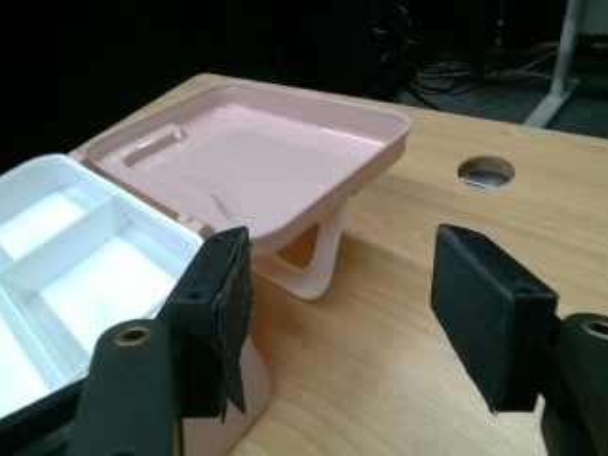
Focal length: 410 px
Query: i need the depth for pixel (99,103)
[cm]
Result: 120.3 centimetres.
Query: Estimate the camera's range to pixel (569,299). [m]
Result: 0.273 metres.
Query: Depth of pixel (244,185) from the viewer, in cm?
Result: 29.3 centimetres.
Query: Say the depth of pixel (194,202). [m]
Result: 0.262 metres.
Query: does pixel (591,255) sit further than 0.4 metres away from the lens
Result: No.
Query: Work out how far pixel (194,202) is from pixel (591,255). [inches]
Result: 11.0 inches.
